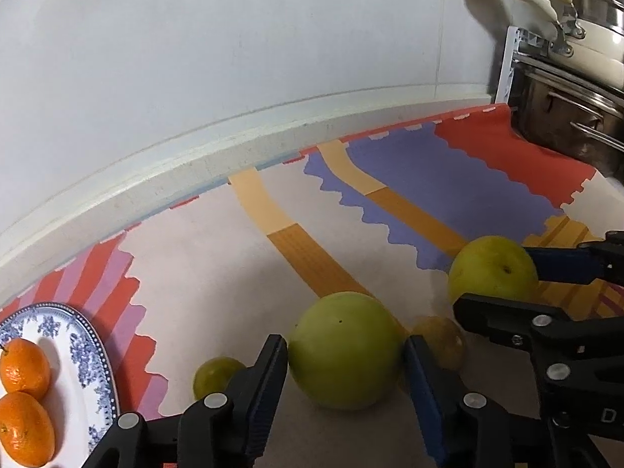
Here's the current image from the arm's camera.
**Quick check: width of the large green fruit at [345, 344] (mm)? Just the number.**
42

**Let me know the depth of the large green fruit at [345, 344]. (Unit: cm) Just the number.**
9.8

